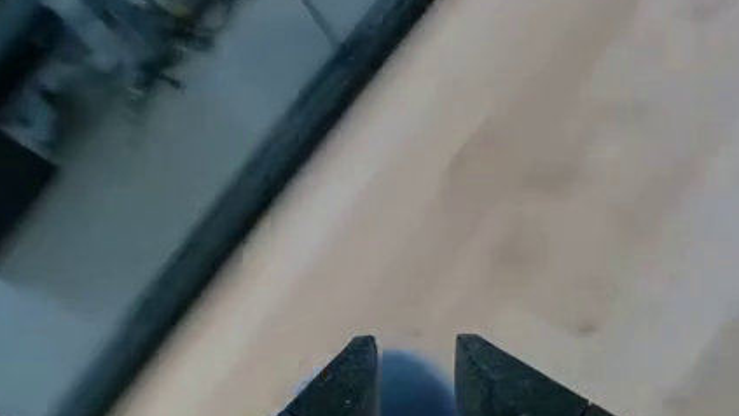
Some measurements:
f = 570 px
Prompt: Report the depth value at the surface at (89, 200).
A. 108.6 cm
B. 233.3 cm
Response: B

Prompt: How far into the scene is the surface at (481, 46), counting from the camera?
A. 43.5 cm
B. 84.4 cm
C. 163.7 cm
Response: A

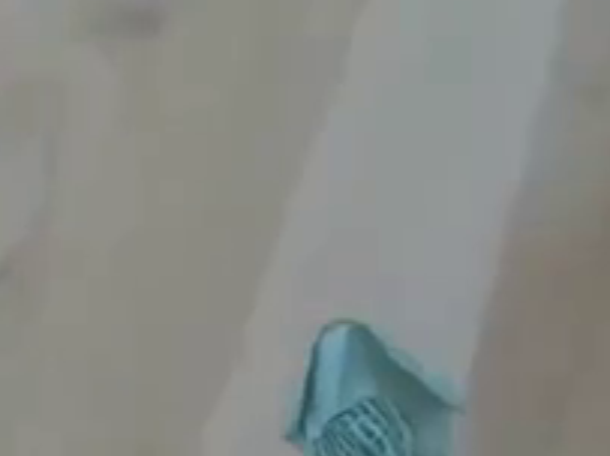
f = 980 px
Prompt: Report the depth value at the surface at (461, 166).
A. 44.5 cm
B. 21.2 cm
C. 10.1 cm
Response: B

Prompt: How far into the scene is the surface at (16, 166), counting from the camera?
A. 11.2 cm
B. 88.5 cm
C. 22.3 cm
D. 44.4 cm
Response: C

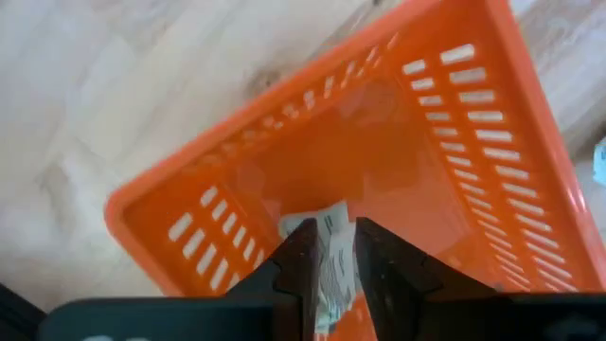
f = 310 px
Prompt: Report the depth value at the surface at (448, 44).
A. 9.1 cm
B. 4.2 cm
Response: A

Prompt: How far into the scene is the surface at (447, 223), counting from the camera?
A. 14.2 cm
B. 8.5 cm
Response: A

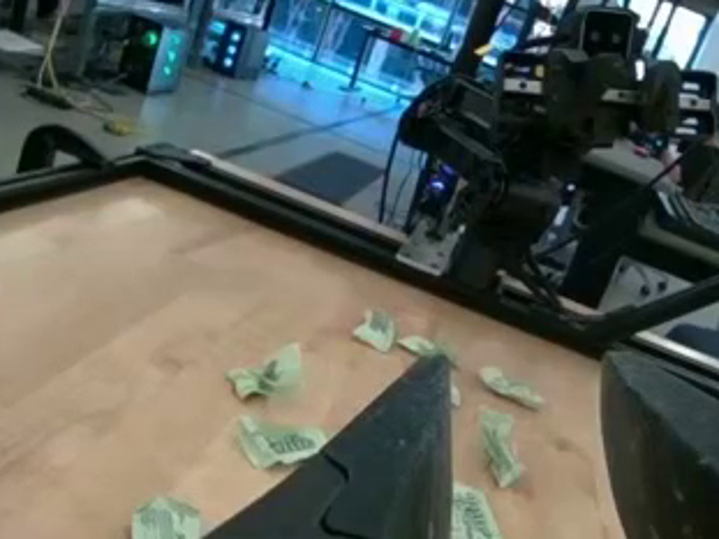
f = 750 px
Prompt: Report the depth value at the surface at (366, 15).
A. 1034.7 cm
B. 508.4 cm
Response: B

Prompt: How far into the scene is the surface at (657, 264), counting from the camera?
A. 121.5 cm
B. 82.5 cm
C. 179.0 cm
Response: A

